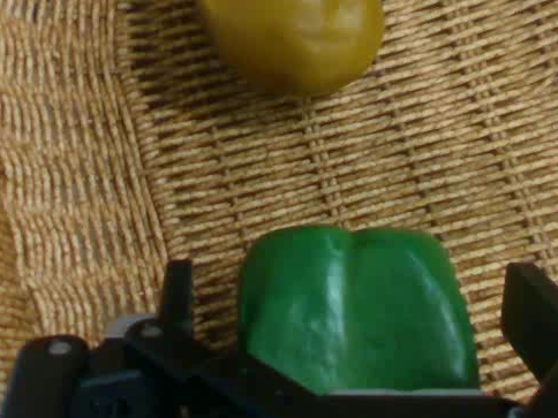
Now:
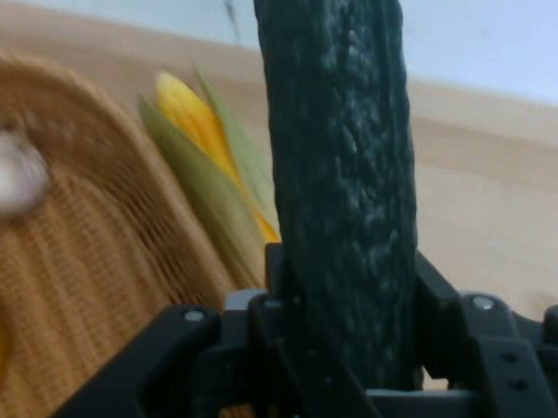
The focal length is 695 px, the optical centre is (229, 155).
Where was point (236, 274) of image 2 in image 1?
out of view
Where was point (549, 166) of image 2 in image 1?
out of view
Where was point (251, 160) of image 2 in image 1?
out of view
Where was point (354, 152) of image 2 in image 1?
out of view
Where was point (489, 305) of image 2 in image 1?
out of view
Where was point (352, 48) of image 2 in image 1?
out of view
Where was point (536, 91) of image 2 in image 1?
out of view
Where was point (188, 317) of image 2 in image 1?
on the gripper
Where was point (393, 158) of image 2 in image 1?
out of view
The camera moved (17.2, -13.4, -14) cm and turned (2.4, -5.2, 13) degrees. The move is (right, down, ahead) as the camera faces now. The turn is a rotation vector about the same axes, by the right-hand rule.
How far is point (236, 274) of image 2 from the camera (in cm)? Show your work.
In image 1: out of view, so can't triangulate
Depth by eye ≈ 30.8 cm
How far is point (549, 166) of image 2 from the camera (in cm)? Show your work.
In image 1: out of view, so can't triangulate
Depth by eye ≈ 35.3 cm
